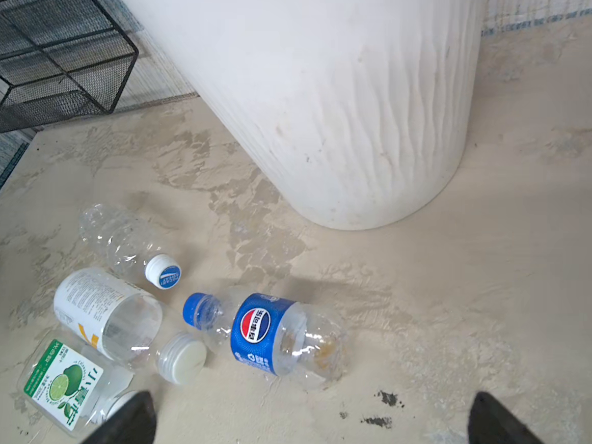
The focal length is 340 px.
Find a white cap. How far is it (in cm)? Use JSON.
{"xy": [184, 353], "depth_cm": 29.9}
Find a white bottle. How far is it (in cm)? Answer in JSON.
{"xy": [119, 319], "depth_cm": 33.1}
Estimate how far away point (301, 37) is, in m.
0.171
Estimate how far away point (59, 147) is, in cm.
65.5
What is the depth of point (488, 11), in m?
0.418
